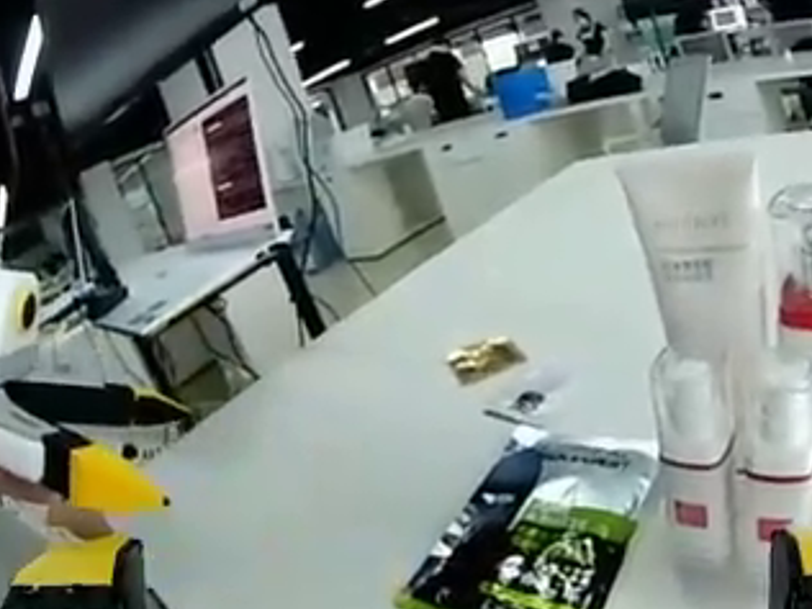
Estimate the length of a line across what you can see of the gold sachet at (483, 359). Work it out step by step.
Actual size: about 6.6 cm
Edge pixels: (451, 370), (517, 348)
Size in pixels = sqrt((517 - 451)^2 + (370 - 348)^2) = 70 px
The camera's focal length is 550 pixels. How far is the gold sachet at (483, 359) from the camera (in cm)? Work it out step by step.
Depth = focal length * actual size / size in pixels = 550 * 6.6 / 70 = 51.9 cm
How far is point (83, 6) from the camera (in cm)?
67.0
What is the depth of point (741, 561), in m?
0.193
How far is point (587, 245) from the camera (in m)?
0.708
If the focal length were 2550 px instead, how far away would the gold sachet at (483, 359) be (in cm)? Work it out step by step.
Depth = focal length * actual size / size in pixels = 2550 * 6.6 / 70 = 240.4 cm
